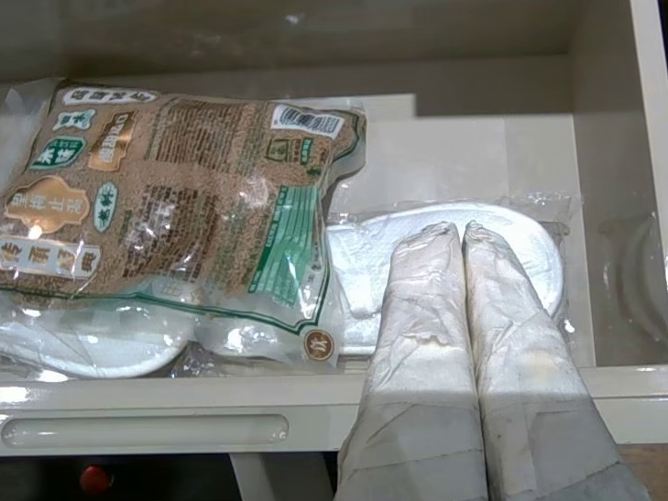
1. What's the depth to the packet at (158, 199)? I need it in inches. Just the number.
16.9
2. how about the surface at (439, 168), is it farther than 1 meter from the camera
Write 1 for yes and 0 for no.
0
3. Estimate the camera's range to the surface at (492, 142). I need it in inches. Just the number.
17.3
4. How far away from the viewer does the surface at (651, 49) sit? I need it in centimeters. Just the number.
27.2
